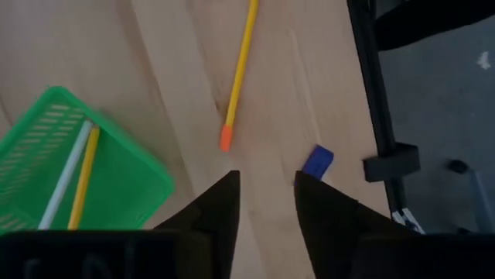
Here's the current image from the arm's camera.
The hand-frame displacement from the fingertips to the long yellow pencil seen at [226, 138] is 3.3cm to the left, 2.4cm down and 13.1cm forward.
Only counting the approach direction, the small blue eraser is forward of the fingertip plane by 13.8cm.
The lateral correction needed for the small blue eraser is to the right.
